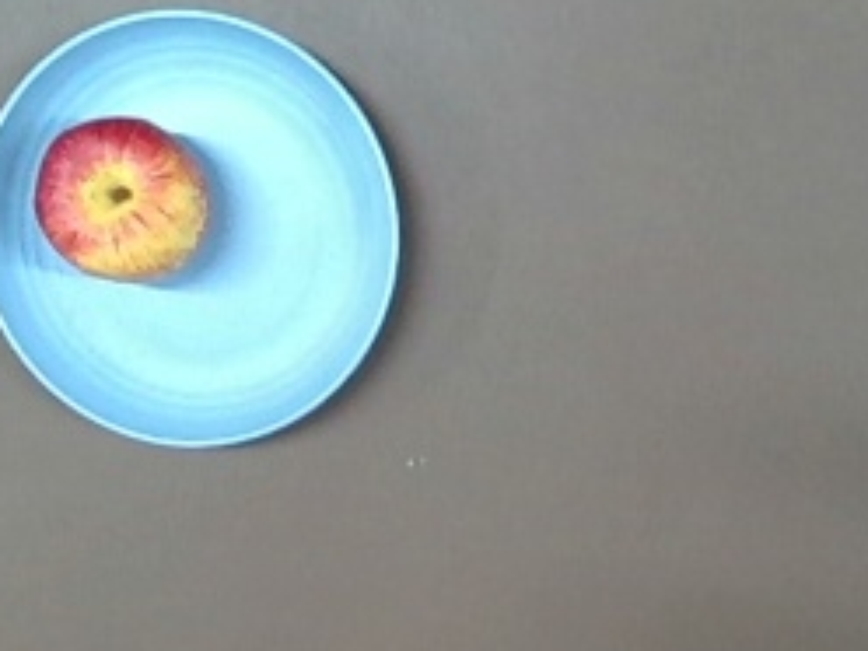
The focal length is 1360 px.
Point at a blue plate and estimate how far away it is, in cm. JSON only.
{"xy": [204, 358], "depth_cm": 65.1}
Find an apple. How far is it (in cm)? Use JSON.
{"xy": [120, 183], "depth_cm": 57.6}
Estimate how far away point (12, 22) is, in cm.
63.3
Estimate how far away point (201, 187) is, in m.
0.590
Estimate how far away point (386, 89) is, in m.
0.630
